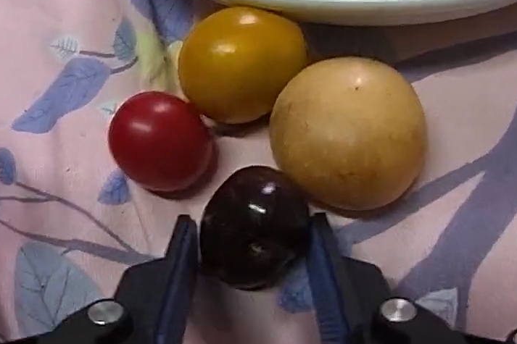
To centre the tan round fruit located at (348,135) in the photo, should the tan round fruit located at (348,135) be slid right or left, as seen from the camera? left
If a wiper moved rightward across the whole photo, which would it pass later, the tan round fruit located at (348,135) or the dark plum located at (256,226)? the tan round fruit
